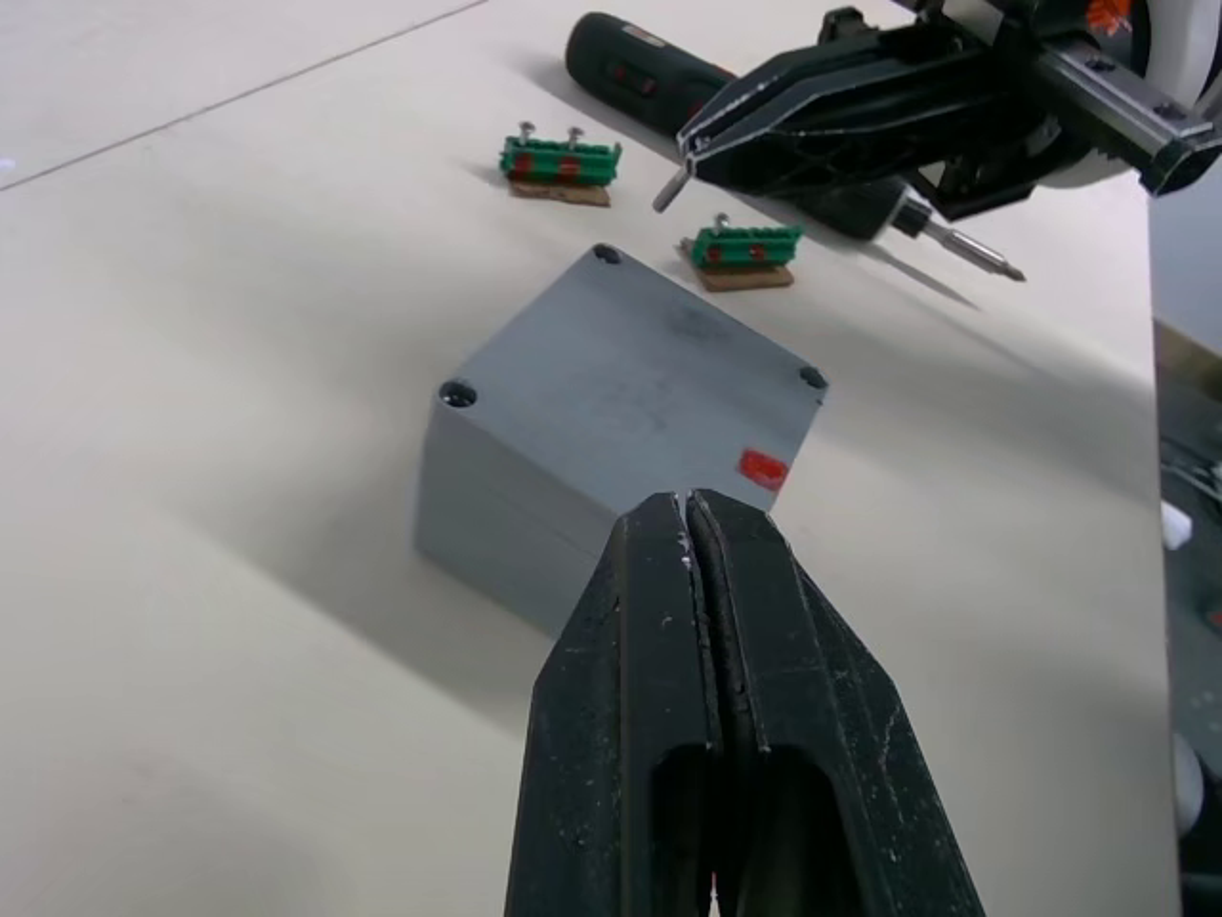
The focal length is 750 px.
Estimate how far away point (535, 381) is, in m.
0.15
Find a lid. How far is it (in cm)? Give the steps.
Position in the image: (642, 362)
Endpoints: (513, 320), (777, 478)
Span in pixels = √((777 - 513)² + (478 - 320)²) = 308 px
Actual span ≈ 6.6 cm
Distance from the camera = focal length × actual span / span in pixels = 750 × 6.6 / 308 = 16.1 cm
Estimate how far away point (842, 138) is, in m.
0.17
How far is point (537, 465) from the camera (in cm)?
14.1
